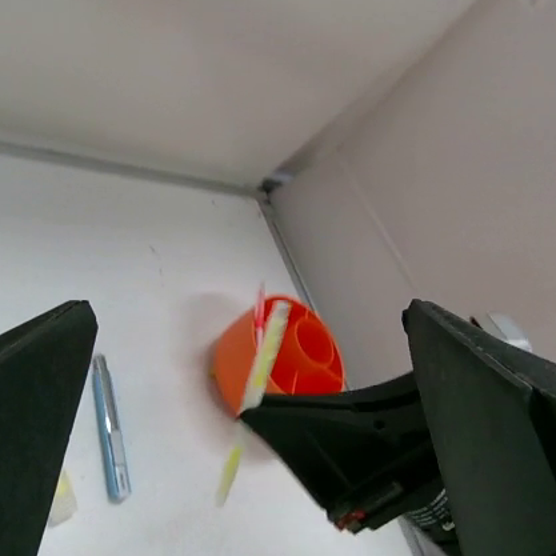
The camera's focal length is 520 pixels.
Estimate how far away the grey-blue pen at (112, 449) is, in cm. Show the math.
Actual size ≈ 14.3 cm
Opposite edges: (100, 354), (120, 501)
Apparent size = √((120 − 100)² + (501 − 354)²) = 148 px
Depth = focal length × actual size ÷ apparent size = 520 × 14.3 ÷ 148 = 50.2 cm
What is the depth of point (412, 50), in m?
0.747
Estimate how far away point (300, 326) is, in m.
0.618
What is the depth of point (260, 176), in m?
0.914
